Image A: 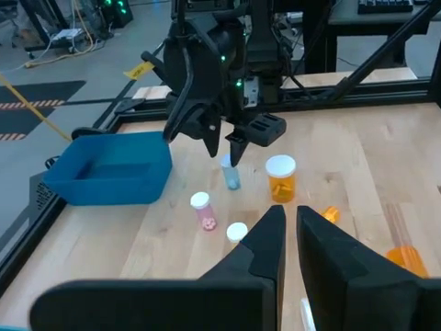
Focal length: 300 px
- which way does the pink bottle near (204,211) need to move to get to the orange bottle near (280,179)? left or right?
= right
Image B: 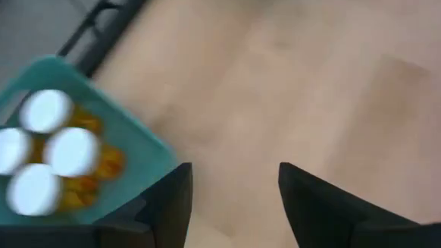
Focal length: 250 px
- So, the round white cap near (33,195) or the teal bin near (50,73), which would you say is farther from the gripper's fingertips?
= teal bin
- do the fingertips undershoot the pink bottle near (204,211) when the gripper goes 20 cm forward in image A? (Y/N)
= Y
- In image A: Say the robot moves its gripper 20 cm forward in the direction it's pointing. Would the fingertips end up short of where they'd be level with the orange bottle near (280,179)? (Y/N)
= Y
